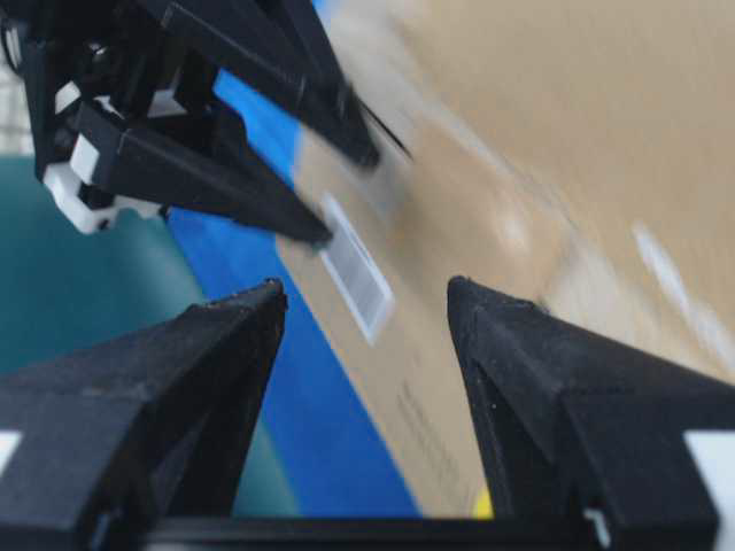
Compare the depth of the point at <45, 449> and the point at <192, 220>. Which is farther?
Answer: The point at <192, 220>.
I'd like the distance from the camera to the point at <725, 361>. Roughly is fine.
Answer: 0.16 meters.
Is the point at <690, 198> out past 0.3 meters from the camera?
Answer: No.
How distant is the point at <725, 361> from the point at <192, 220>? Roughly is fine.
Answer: 0.64 meters.
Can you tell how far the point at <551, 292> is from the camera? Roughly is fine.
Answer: 0.20 meters.
